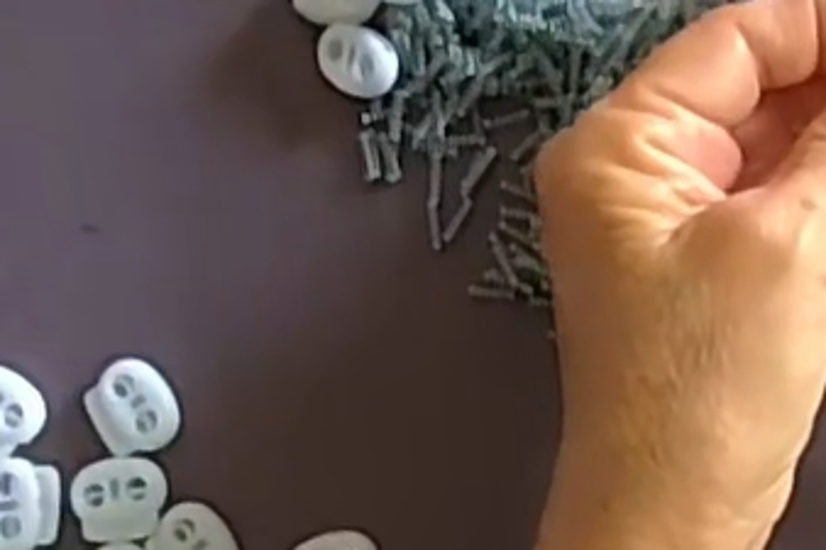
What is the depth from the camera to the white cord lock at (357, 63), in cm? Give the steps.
Edges: (317, 63), (399, 63)
Physical size parallel to the image plane ≈ 2.0 cm
Size in pixels = 399 - 317 = 82 px
Focal length ≈ 1370 px
Depth = focal length × physical size / size in pixels = 1370 × 2.0 / 82 = 33.4 cm
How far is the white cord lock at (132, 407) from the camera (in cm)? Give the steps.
Edges: (132, 358), (132, 457)
Physical size parallel to the image plane ≈ 2.4 cm
Size in pixels = 457 - 358 = 99 px
Depth = focal length × physical size / size in pixels = 1370 × 2.4 / 99 = 33.2 cm
